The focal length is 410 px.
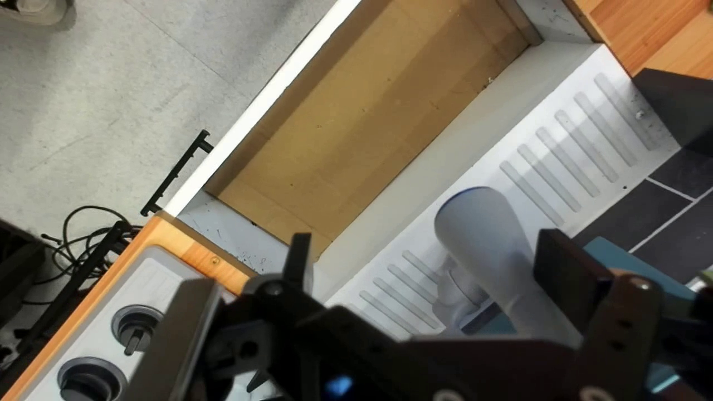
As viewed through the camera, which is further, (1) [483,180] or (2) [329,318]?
(1) [483,180]

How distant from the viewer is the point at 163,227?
12.83 inches

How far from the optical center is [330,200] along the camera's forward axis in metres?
0.425

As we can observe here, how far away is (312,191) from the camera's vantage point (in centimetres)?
41.7

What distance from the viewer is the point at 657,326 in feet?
0.305

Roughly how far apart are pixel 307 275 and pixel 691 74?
335 mm

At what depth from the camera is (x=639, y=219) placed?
0.316 m

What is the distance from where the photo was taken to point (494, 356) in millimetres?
91

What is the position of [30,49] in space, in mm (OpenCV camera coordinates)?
(-615, -285, 775)

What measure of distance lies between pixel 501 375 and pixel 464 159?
0.893ft

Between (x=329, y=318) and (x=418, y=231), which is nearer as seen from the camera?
(x=329, y=318)

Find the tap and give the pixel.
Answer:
[479,228]

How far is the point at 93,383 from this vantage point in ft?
1.216

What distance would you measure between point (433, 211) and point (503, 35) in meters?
0.180

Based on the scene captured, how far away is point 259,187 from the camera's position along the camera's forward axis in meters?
0.406

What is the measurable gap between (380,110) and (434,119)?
56 millimetres

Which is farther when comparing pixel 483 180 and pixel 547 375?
pixel 483 180

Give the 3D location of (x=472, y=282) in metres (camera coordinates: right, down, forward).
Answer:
(0.085, 0.060, 0.297)
